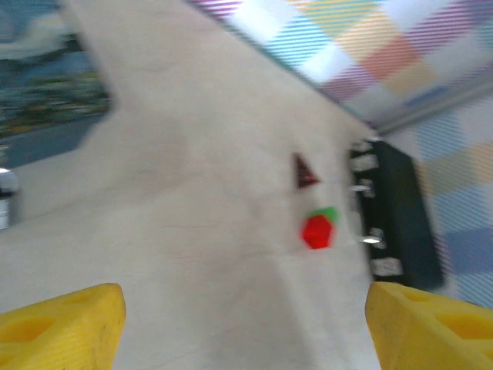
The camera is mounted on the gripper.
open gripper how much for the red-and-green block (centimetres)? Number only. 4.3
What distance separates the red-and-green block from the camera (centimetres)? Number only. 42.8
